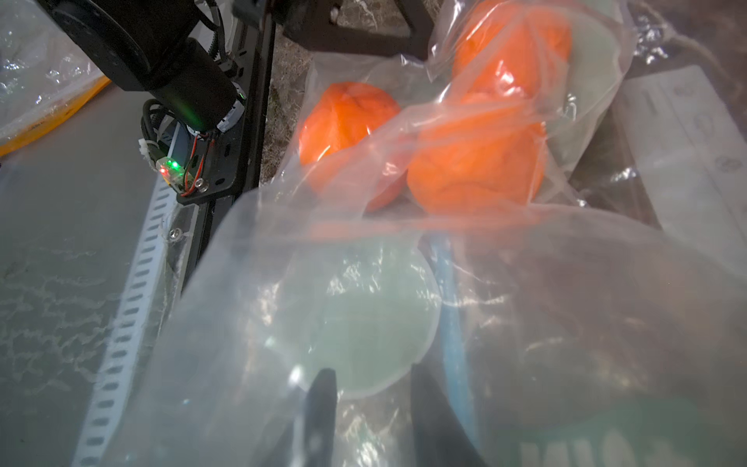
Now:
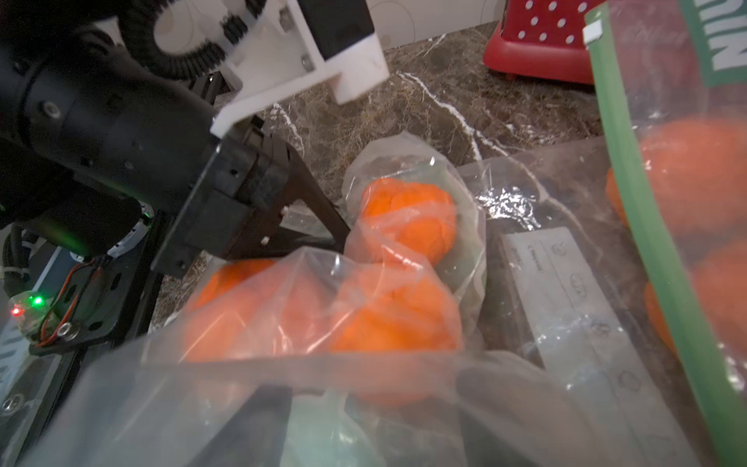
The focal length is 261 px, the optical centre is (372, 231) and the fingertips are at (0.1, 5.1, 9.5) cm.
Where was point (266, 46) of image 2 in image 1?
out of view
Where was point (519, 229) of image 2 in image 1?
[635, 69]
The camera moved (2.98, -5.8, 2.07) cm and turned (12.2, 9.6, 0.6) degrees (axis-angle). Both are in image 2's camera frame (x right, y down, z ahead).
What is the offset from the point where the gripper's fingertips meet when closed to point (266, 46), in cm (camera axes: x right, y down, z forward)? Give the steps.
Match in image 1: out of view, so can't triangulate
Depth by eye ≈ 12.0 cm
Right of the camera ≈ -4.9 cm
Down from the camera ≈ -8.0 cm
From the fingertips = (right, down, depth) − fingertips = (-4.9, -8.0, 12.0) − (0.1, 5.1, 9.5) = (-5.0, -13.1, 2.5) cm
Between the fingers? no
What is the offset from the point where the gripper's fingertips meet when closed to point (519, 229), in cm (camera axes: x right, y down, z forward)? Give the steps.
Match in image 1: (635, 69)
Lens distortion: small, but non-square pixels can throw off triangulation
Depth by eye ≈ 20.3 cm
Right of the camera = (x − centre x) × depth / focal length = (519 − 372) × 20.3 / 261 = 11.4 cm
Down from the camera = (y − centre y) × depth / focal length = (229 − 231) × 20.3 / 261 = -0.2 cm
From the fingertips = (right, down, depth) − fingertips = (11.4, -0.2, 20.3) − (0.1, 5.1, 9.5) = (11.3, -5.3, 10.8) cm
Between the fingers? no
